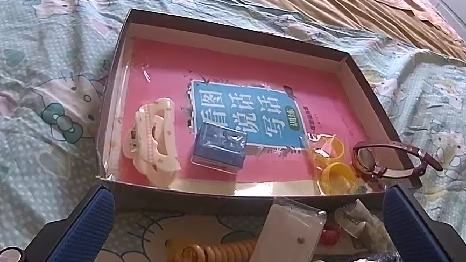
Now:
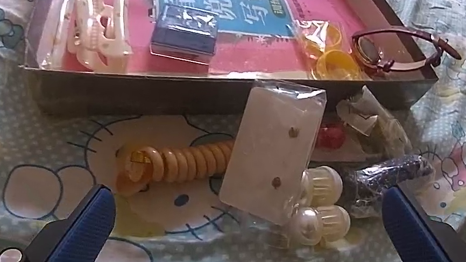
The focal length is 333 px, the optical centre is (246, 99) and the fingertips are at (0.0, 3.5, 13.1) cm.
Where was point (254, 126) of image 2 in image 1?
[272, 234]
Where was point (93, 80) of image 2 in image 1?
[152, 193]
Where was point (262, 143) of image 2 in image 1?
[277, 246]
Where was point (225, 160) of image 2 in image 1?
[249, 254]
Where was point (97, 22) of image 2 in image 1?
[151, 138]
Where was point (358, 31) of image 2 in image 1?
[359, 142]
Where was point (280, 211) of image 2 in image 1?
out of view
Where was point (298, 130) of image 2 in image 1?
[304, 239]
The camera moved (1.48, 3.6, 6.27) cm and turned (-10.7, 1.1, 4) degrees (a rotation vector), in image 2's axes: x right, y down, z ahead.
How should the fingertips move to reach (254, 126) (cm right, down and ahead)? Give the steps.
Same point in image 1: (272, 234)
Lens distortion: too large to triangulate
Depth by eye: about 16.9 cm
Right of the camera = (x - centre x) * depth / focal length = (254 - 246) * 16.9 / 333 = 0.4 cm
Down from the camera = (y - centre y) * depth / focal length = (126 - 99) * 16.9 / 333 = 1.4 cm
Offset = (right, down, depth) - fingertips = (0.4, 1.4, 16.9) - (0.0, 3.5, 13.1) = (0.4, -2.1, 3.8) cm
Would the fingertips close on that exact spot? no
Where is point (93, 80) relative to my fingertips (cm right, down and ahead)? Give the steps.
Same point in image 1: (152, 193)
Lens distortion: too large to triangulate
Depth by eye: about 15.3 cm
Right of the camera: about -7.6 cm
Down from the camera: about -0.9 cm
Offset = (right, down, depth) - fingertips = (-7.6, -0.9, 15.3) - (0.0, 3.5, 13.1) = (-7.6, -4.4, 2.2) cm
Would the fingertips close on that exact spot? no
